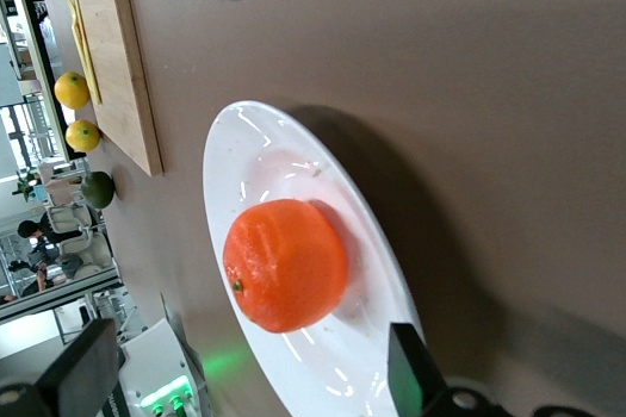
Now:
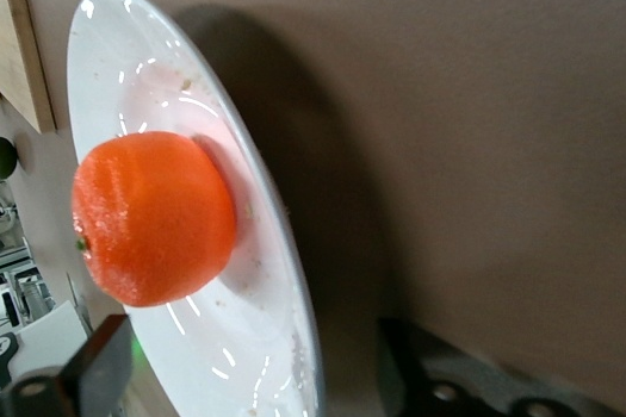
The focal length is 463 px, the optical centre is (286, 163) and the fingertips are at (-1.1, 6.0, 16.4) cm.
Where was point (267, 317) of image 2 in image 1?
[373, 343]
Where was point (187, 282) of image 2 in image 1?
[315, 315]
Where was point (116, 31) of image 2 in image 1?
[252, 126]
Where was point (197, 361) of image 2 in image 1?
[310, 376]
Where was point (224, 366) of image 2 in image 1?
[336, 383]
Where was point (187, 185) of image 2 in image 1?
[316, 243]
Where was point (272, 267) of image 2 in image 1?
[378, 304]
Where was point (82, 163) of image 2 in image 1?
[236, 226]
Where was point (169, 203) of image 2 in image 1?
[305, 257]
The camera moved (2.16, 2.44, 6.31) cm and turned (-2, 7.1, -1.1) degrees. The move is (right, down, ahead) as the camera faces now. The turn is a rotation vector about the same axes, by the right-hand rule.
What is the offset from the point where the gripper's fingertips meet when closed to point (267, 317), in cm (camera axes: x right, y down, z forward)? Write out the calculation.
Match in image 1: (373, 343)
Lens distortion: small
With the camera's turn undone = (373, 343) rotated by (2, -7.1, 1.1) degrees = (311, 323)
Shift in x = 311 - 267 = 44 px
Pixels from centre = 311 - 286 = 25 px
Depth = (focal length * move right - pixels from centre * move ahead) / shift = (463 * 2.16 - 25 * 6.31) / 44 = (1000.08 - 157.75) / 44 = 842.33 / 44 = 19.1 cm
Right of the camera = (x - centre x) * depth / focal length = (267 - 286) * 19.1 / 463 = -0.8 cm
Down from the camera = (y - centre y) * depth / focal length = (317 - 163) * 19.1 / 463 = 6.4 cm
From the fingertips = (right, down, depth) - fingertips = (-0.8, 6.4, 19.1) - (-1.1, 6.0, 16.4) = (0.3, 0.4, 2.7) cm
Would the fingertips close on that exact spot? no
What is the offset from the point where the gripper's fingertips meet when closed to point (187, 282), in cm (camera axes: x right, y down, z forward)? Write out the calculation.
Match in image 1: (315, 315)
Lens distortion: small
With the camera's turn undone = (315, 315) rotated by (2, -7.1, 1.1) degrees = (255, 297)
Shift in x = 255 - 187 = 68 px
Pixels from centre = 255 - 286 = -31 px
Depth = (focal length * move right - pixels from centre * move ahead) / shift = (463 * 2.16 - (-31) * 6.31) / 68 = (1000.08 - (-195.61)) / 68 = 1195.69 / 68 = 17.6 cm
Right of the camera = (x - centre x) * depth / focal length = (187 - 286) * 17.6 / 463 = -3.8 cm
Down from the camera = (y - centre y) * depth / focal length = (282 - 163) * 17.6 / 463 = 4.5 cm
From the fingertips = (right, down, depth) - fingertips = (-3.8, 4.5, 17.6) - (-1.1, 6.0, 16.4) = (-2.7, -1.5, 1.2) cm
Would the fingertips close on that exact spot? maybe
